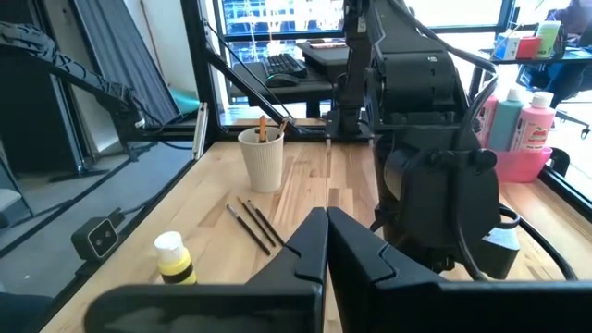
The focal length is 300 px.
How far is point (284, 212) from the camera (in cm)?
52.0
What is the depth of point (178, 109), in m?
3.517
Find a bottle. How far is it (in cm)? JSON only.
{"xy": [537, 115], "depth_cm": 50.8}
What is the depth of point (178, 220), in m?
0.511
